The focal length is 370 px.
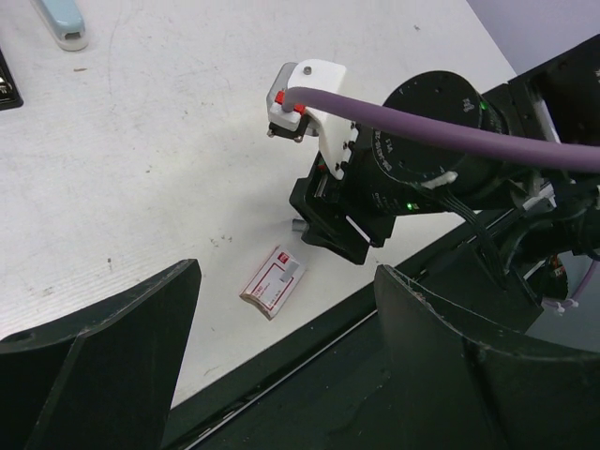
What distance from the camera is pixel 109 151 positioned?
36.4 centimetres

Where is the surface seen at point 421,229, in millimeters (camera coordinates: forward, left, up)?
(482, -161, 0)

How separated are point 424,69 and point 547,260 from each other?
13.80 inches

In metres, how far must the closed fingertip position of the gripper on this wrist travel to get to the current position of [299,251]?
0.257

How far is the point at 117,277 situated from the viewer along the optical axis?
0.331 metres

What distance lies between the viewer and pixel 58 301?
308mm

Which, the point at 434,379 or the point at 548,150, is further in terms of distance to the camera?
the point at 548,150

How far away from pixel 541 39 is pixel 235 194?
0.662m

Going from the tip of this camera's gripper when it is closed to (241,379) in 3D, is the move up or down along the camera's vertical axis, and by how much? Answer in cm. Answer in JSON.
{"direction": "down", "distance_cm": 12.4}

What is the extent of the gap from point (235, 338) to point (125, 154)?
0.214m

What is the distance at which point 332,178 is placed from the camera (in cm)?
26.7

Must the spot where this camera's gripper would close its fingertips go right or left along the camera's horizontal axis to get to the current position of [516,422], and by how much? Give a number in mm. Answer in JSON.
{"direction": "right", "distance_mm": 39}

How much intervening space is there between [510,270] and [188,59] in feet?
1.660

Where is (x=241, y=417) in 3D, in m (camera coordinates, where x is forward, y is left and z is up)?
(0.335, 0.052, -0.173)

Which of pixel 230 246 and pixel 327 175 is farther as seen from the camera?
pixel 230 246

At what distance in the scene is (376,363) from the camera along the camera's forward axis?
0.398 m

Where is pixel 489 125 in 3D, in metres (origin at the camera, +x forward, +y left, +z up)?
(0.166, -0.087, 0.047)

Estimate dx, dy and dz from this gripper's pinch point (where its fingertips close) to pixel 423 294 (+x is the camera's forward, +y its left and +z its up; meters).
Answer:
(-0.044, -0.041, -0.002)

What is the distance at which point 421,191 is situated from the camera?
19.2 centimetres

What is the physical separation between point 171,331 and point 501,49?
33.51 inches

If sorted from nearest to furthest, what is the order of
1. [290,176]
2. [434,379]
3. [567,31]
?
[434,379] → [290,176] → [567,31]

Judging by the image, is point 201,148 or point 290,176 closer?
point 201,148

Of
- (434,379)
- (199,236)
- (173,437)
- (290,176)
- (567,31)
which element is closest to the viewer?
(434,379)

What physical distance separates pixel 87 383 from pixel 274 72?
0.463 m

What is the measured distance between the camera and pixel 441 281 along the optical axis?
1.530ft

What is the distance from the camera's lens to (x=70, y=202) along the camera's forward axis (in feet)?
1.103

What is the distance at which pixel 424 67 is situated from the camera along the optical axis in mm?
591
